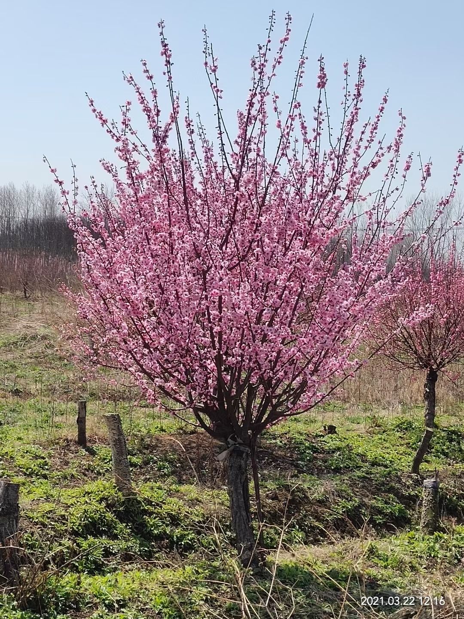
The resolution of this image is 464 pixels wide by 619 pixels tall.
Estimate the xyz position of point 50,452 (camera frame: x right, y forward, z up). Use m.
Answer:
(-1.96, 6.07, -1.54)

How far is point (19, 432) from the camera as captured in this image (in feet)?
22.2

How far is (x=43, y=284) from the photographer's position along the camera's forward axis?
19500 millimetres

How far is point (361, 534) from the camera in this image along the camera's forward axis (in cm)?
491

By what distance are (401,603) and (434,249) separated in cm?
682

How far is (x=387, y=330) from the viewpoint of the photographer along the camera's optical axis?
30.0 ft

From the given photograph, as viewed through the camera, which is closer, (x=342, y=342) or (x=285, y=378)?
(x=285, y=378)

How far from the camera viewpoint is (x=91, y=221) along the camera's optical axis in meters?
5.52

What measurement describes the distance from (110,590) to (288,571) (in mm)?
1351

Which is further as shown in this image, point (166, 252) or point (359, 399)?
point (359, 399)

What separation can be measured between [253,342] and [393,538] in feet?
10.1

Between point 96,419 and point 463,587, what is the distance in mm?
4999

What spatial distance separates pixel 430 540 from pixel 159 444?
329 centimetres

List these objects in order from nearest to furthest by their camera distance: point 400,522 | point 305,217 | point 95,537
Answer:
point 305,217 < point 95,537 < point 400,522

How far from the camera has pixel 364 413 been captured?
9969 millimetres

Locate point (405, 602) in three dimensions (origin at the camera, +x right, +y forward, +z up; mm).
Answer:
(1211, 3928, -2041)

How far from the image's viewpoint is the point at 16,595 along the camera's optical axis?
3479mm

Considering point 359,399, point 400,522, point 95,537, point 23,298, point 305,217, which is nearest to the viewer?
point 305,217

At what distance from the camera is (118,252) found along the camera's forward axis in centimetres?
413

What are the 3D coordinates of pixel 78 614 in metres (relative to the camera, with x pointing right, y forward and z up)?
(-0.97, 3.55, -1.92)

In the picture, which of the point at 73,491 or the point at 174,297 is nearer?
the point at 174,297

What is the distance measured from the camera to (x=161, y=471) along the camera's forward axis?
627cm

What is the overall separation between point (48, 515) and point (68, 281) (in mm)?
10341
